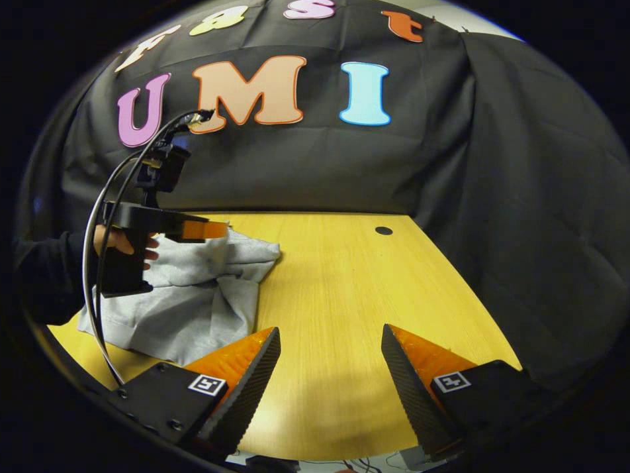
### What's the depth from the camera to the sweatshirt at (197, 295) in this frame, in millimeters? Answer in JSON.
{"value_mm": 341}

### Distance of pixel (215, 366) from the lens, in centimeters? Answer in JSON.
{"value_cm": 8.2}

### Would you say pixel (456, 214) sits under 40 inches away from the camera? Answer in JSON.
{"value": true}

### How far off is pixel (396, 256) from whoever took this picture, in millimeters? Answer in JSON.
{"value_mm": 493}

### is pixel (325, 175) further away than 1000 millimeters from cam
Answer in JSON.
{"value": false}

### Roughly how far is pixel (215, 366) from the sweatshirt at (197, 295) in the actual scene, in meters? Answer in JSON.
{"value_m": 0.313}

